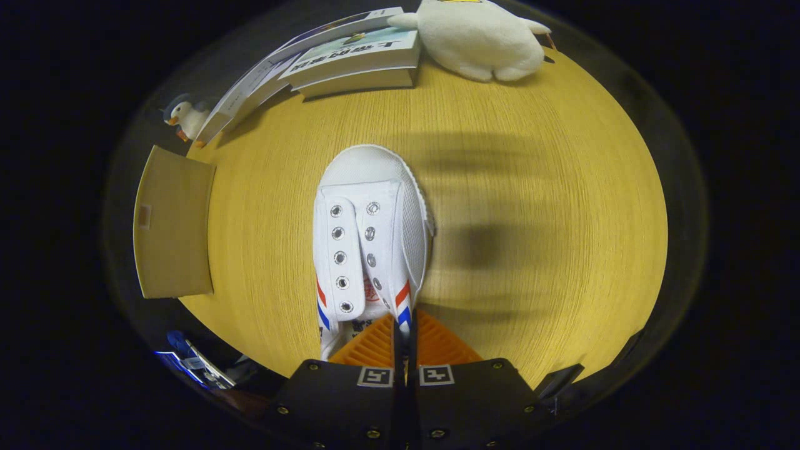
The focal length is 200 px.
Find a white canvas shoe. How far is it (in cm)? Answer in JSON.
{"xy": [373, 224], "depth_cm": 12.6}
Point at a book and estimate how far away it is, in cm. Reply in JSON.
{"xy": [345, 83], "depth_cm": 17.1}
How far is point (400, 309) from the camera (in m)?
0.119
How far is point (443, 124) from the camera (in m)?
0.175
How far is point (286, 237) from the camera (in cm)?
19.3
